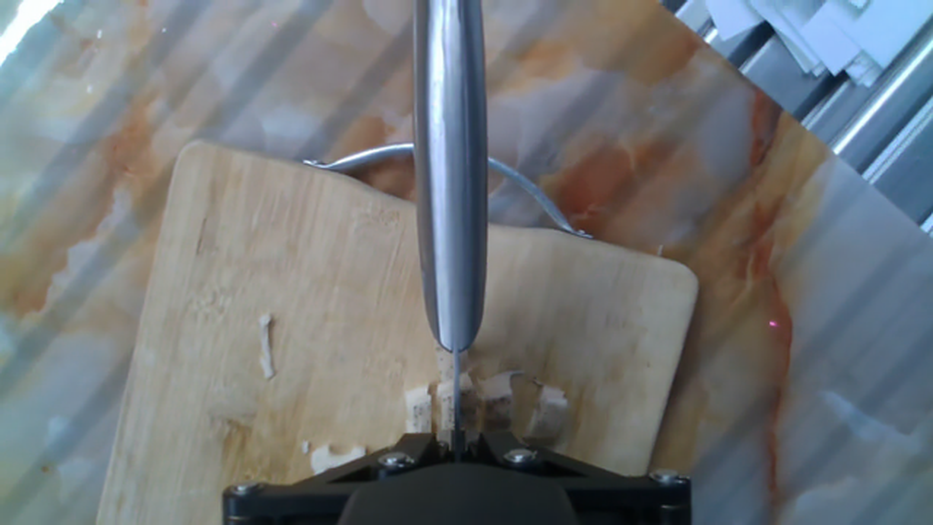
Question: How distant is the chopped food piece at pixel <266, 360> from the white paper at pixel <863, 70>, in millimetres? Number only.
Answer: 299

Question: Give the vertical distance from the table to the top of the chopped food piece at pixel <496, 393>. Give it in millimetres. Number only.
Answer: 32

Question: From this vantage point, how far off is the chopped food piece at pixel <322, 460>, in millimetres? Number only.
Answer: 294

